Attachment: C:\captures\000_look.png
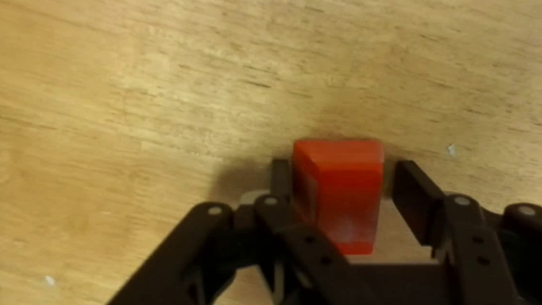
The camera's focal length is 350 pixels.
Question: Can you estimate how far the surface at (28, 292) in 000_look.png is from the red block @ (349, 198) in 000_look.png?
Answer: approx. 18.1 centimeters

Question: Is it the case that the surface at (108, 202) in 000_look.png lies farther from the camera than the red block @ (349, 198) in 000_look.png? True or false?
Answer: true

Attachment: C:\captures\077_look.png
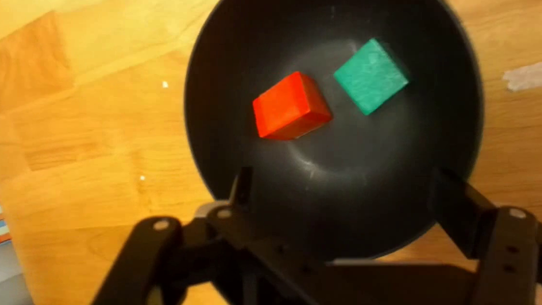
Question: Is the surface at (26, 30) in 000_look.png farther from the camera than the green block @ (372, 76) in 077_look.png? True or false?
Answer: false

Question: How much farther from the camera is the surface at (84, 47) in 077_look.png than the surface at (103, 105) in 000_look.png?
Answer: 20.2 centimeters

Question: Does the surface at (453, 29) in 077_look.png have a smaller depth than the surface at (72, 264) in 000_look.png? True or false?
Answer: true

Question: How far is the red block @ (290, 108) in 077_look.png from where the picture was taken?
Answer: approx. 22.8 centimeters

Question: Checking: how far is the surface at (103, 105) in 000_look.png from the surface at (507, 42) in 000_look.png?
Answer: approx. 17.9 centimeters

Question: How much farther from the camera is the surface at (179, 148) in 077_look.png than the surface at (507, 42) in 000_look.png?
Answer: 18.4 centimeters

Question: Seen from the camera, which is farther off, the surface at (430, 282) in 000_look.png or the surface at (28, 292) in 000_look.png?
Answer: the surface at (28, 292) in 000_look.png

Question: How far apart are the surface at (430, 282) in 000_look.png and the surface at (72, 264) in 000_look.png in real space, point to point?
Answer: approx. 17.9 centimeters

